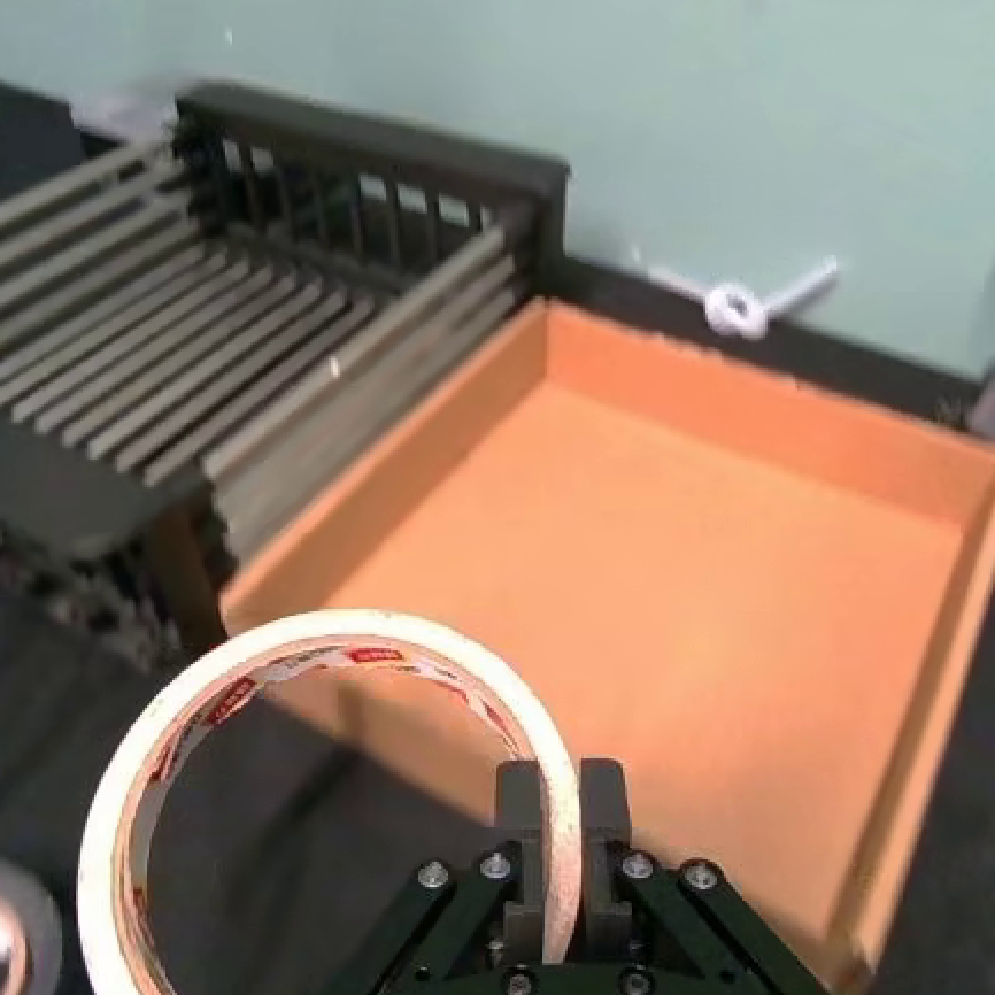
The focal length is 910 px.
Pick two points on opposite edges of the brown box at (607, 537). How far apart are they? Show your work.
True size ≈ 20.5 cm
Endpoints: (406, 419), (947, 737)
Size in the image = √((947 - 406)² + (737 - 419)²) = 628 px
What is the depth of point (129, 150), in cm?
42.6
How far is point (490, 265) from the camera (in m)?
0.36
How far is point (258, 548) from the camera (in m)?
0.29
